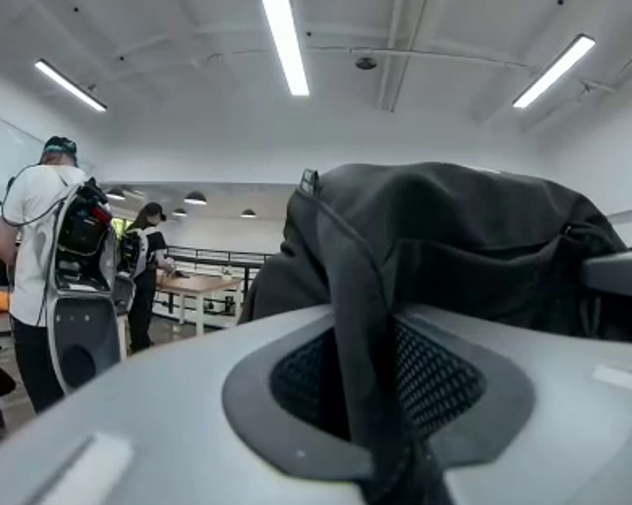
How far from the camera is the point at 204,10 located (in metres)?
1.875

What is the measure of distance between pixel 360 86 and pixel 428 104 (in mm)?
1135

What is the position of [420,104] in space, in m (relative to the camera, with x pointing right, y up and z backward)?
(1.561, 2.243, -3.021)

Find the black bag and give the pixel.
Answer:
[386, 420]

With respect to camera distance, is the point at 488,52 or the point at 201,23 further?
the point at 201,23

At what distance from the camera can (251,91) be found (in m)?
3.353

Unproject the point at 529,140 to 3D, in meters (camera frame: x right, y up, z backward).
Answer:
(3.673, 1.773, -2.888)

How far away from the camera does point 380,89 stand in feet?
9.481

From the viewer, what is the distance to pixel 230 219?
18.806ft

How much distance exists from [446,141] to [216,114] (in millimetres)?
3793

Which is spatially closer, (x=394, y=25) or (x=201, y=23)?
(x=394, y=25)

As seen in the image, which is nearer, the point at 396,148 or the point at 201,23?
the point at 201,23

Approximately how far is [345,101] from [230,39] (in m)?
1.917

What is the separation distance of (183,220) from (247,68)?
4132 mm

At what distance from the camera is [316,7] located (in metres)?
1.732

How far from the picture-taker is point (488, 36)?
4.935ft

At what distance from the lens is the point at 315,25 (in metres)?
1.980

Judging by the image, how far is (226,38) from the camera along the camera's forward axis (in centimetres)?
230.3
